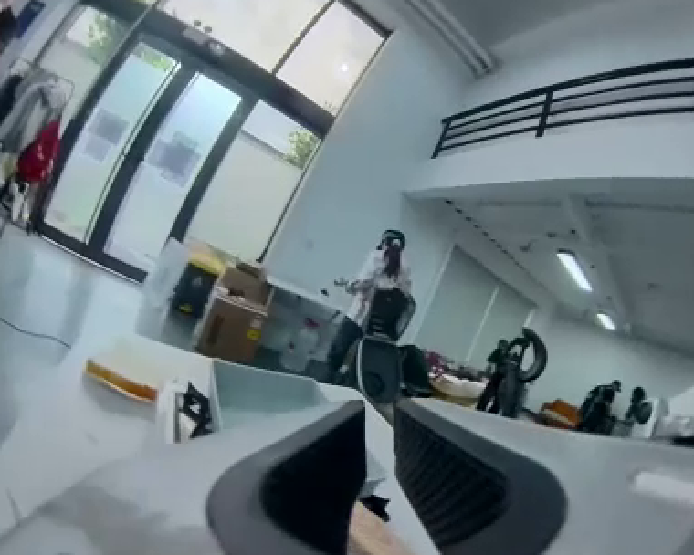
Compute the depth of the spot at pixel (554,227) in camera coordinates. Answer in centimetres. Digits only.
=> 277.9
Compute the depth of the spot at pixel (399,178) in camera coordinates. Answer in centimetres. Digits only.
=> 348.3
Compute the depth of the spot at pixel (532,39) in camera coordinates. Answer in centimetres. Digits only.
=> 237.3
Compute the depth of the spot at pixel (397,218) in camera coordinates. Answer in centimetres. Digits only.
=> 361.0
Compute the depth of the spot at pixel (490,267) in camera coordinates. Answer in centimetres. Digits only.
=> 450.7
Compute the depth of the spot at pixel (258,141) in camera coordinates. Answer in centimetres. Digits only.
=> 297.3
